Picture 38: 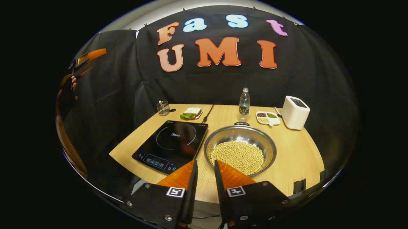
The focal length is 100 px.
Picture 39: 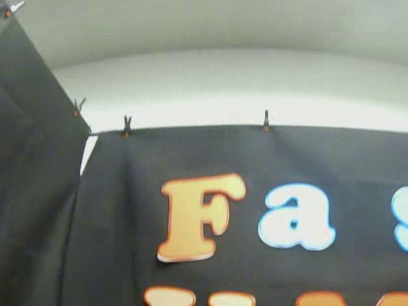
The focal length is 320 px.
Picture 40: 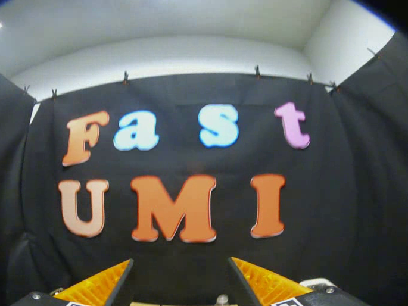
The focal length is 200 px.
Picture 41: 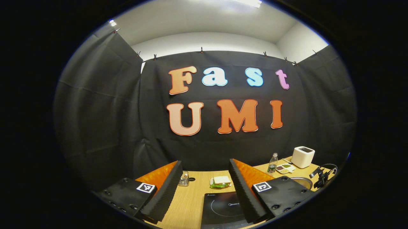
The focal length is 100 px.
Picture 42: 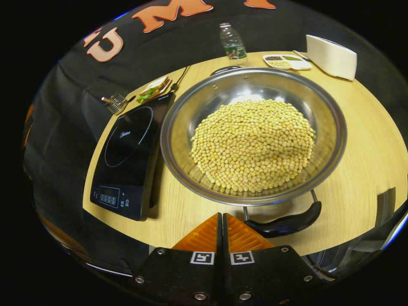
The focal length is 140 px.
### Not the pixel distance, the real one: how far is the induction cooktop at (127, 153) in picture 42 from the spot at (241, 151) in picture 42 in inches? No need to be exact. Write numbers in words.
nine inches

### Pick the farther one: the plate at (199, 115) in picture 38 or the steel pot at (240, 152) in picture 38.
the plate

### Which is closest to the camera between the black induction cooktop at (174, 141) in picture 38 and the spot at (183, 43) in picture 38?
the black induction cooktop at (174, 141) in picture 38

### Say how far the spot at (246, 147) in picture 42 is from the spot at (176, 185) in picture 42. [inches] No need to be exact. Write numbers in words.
five inches

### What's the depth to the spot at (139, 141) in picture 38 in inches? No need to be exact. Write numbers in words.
nineteen inches

